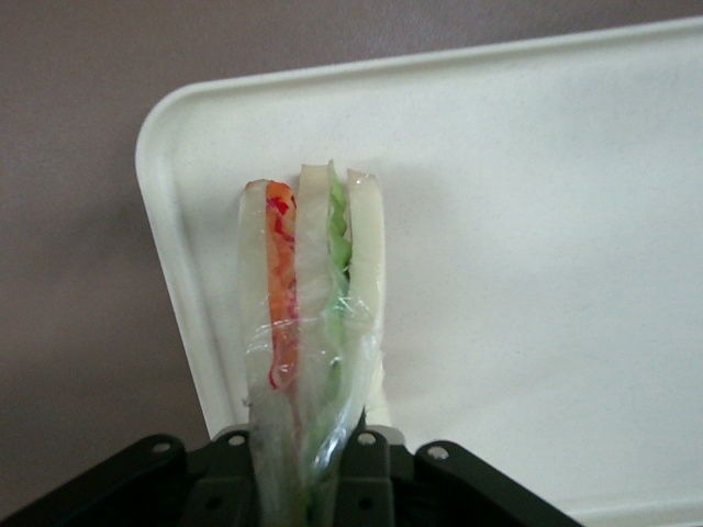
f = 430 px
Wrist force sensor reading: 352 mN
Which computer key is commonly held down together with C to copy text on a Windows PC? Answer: Ctrl
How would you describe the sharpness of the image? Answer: Slightly soft and grainy
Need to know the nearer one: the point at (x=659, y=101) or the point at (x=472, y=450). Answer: The point at (x=659, y=101)
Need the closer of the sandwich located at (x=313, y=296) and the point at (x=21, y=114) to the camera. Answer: The sandwich located at (x=313, y=296)
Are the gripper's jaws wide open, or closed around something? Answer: Closed around something
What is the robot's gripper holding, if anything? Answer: A wrapped sandwich
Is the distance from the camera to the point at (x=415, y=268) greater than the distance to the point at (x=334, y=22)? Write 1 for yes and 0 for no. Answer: 1
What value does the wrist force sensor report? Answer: 352 mN
